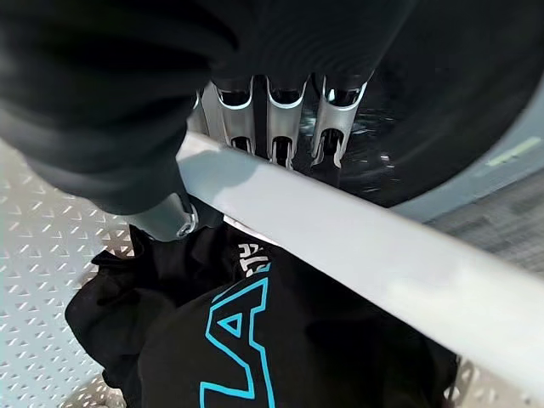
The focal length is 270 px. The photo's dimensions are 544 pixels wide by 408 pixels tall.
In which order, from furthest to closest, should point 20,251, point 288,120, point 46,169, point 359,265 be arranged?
point 20,251, point 288,120, point 359,265, point 46,169

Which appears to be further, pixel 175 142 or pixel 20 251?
pixel 20 251

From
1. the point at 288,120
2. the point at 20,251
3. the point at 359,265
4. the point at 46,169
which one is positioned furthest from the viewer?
the point at 20,251

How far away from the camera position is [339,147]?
0.119 m

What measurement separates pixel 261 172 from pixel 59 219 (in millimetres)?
196

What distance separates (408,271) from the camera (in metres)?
0.074

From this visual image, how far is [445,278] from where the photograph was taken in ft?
0.230

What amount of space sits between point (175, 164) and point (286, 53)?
0.040 meters

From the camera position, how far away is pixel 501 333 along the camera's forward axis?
64 millimetres

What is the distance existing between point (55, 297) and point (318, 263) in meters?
0.254

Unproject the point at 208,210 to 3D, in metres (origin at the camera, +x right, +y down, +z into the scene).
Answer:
(-0.020, -0.003, 0.105)

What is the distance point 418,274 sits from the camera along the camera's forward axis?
7.3 cm

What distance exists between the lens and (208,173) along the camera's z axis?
95 mm

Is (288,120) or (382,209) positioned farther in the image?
(288,120)

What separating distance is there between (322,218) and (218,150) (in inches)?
1.69

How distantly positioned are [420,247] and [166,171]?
0.072 meters

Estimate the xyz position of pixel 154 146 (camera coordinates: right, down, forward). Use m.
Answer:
(-0.023, -0.015, 0.059)

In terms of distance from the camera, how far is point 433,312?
0.232ft

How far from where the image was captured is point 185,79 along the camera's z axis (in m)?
0.052

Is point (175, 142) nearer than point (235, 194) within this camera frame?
Yes

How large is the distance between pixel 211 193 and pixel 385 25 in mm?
67

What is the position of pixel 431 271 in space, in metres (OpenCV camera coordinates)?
(0.046, 0.015, 0.072)

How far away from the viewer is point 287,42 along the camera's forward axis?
57 mm
